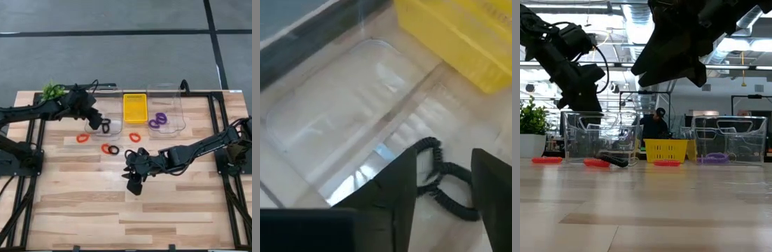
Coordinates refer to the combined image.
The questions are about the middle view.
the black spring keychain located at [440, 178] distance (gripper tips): 10.1 cm
